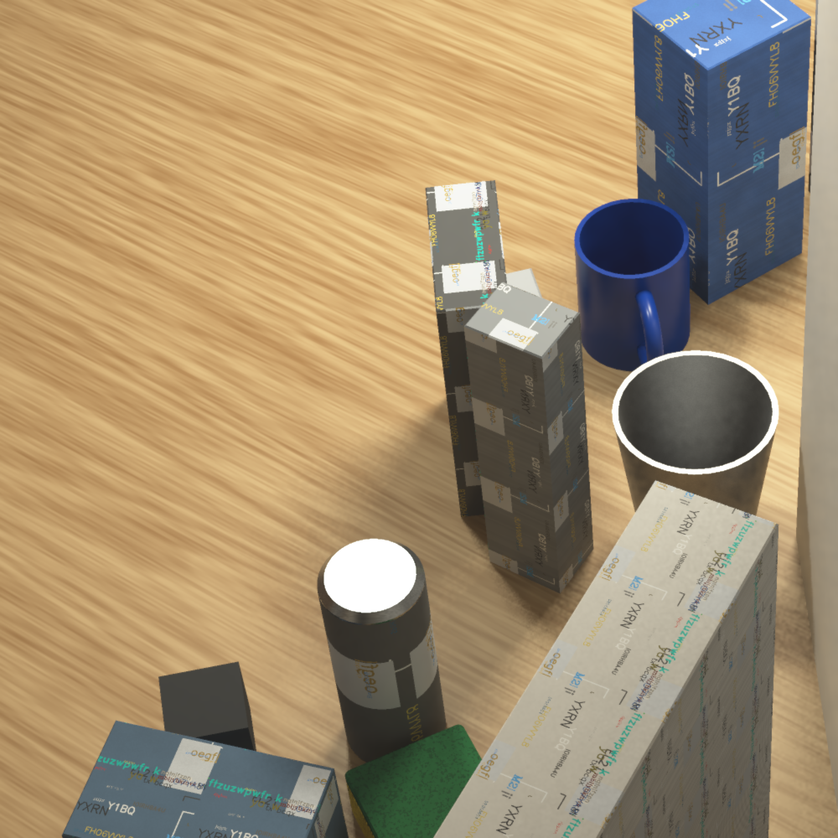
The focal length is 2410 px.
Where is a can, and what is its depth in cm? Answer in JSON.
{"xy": [381, 645], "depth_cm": 117.3}
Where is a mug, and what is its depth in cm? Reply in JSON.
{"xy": [633, 303], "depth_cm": 138.7}
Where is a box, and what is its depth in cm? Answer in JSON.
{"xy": [724, 130], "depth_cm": 136.3}
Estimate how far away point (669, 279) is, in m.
1.381
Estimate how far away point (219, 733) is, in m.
1.232
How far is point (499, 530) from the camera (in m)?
1.315
